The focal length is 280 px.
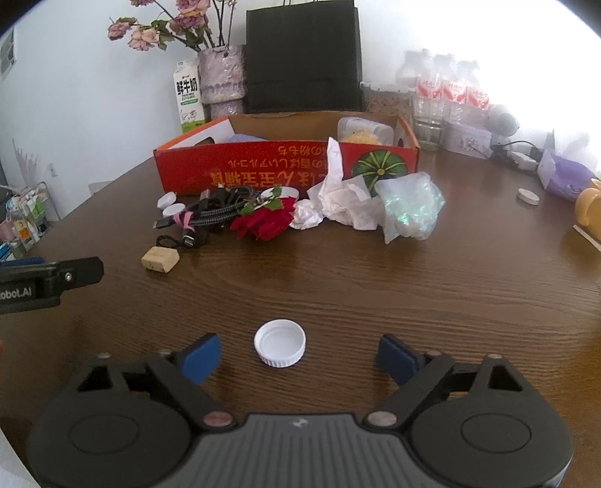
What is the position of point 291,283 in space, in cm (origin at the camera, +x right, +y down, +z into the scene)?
(-0.7, 1.0, 21.3)

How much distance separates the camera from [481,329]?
166mm

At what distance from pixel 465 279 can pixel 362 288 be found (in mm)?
92

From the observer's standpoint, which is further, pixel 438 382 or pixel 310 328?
pixel 310 328

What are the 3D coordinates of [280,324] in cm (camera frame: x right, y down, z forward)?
(-1.3, 3.4, 17.4)

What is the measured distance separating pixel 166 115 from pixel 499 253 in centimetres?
95.6

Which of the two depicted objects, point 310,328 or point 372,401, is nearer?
point 372,401

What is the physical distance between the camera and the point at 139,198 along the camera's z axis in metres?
0.376

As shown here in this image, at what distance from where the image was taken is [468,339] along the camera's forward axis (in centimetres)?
16.1

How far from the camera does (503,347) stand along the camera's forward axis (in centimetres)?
15.2

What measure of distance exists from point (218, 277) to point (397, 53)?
0.657 m

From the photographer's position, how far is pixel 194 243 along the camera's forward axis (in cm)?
25.1

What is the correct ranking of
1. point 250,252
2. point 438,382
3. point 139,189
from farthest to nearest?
point 139,189 > point 250,252 > point 438,382

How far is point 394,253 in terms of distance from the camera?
9.23 inches

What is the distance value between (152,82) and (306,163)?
80.0 centimetres

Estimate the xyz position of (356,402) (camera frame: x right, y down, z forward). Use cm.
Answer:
(3.0, 7.2, 13.9)

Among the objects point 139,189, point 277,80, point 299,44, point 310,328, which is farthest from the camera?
point 277,80

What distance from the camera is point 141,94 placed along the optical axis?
0.697 meters

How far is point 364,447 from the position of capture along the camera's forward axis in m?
0.047

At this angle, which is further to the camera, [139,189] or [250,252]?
[139,189]

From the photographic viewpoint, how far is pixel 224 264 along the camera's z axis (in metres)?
0.234

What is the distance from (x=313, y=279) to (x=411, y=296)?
75 millimetres

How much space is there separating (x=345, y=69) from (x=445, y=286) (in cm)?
49.7
